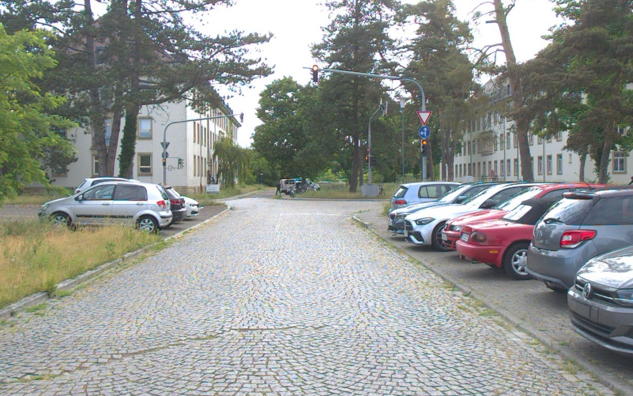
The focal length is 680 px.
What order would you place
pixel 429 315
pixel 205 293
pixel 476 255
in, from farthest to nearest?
pixel 476 255 → pixel 205 293 → pixel 429 315

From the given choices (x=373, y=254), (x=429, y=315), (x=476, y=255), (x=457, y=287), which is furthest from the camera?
(x=373, y=254)

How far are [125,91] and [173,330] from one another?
30934 mm

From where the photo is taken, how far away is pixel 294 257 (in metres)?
13.9

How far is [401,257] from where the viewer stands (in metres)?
14.6

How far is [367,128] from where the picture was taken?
198ft

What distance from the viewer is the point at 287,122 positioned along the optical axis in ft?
250

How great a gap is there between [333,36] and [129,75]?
107ft

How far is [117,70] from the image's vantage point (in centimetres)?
3714

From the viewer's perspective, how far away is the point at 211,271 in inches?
465

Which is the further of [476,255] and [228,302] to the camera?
[476,255]

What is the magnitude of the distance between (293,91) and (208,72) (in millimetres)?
41887

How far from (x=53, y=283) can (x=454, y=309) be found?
563cm

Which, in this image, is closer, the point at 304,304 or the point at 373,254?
the point at 304,304

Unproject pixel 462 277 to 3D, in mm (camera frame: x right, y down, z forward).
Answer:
(2425, 1259, 11344)

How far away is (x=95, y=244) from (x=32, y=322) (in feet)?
20.9

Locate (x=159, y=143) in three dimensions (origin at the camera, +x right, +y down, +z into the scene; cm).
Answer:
(-1574, -518, 6832)

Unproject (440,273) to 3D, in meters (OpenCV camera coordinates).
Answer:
(2.19, 1.26, 12.00)

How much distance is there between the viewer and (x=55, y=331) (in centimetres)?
747

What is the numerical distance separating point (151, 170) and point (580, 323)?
64892 millimetres

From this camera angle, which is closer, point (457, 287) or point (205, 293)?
point (205, 293)

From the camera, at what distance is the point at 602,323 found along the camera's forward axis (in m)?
6.05

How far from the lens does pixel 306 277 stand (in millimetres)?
10859
